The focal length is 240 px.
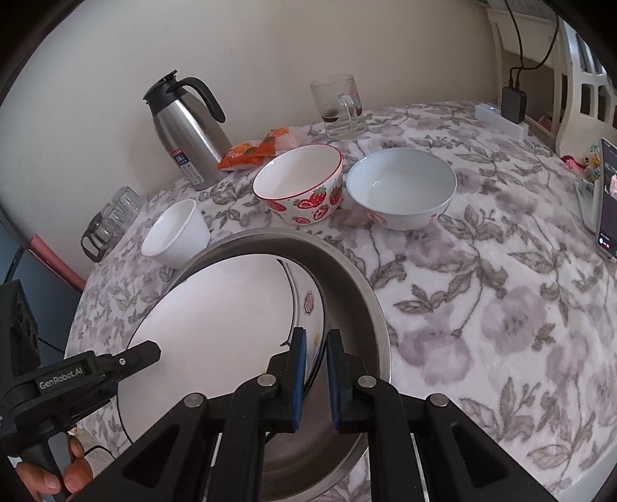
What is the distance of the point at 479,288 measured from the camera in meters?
0.176

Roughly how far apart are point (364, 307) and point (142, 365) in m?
0.171

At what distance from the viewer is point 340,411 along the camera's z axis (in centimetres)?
6.5

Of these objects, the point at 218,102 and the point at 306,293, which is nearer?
the point at 306,293

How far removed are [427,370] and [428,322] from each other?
4.1cm

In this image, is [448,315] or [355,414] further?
[448,315]

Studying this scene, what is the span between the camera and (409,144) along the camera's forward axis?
31.5 cm

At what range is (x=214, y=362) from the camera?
16.2cm

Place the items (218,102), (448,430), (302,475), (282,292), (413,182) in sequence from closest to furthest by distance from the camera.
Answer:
(448,430), (302,475), (282,292), (413,182), (218,102)

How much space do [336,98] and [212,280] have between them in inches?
13.59

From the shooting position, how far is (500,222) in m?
0.199

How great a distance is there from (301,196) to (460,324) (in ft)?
0.630

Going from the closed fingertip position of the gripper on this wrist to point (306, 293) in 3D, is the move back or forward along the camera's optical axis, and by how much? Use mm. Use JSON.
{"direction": "forward", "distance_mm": 20}

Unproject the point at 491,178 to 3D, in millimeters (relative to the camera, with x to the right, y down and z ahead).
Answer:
(238, -126, 232)

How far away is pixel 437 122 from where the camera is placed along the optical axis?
33.7 centimetres

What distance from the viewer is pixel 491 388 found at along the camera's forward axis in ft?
0.426

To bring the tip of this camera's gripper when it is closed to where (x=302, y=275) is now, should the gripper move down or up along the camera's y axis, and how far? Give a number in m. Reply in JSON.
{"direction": "up", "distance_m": 0.034}

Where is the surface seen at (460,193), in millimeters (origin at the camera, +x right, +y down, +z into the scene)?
(180, -96, 237)

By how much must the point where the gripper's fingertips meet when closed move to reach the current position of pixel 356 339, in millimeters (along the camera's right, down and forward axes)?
(26, 5, 12)

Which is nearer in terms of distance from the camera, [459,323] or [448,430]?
[448,430]

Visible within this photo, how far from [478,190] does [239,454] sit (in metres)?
0.325

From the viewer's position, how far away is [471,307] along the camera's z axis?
171mm

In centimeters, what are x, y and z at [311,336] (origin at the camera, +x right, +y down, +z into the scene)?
(-0.1, 3.8, 13.5)

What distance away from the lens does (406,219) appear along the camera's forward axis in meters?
0.188

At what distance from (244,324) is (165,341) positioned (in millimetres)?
87

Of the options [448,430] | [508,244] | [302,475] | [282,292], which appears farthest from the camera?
[508,244]

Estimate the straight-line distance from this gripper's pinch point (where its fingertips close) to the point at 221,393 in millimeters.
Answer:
86
